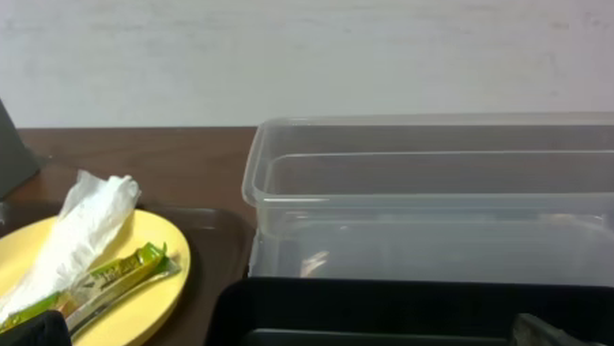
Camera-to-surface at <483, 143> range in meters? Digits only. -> 0.371
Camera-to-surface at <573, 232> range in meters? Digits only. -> 0.282
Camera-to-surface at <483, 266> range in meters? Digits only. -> 0.306
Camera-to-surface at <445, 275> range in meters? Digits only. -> 0.314
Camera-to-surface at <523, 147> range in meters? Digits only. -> 0.371
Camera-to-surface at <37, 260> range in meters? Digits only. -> 0.340
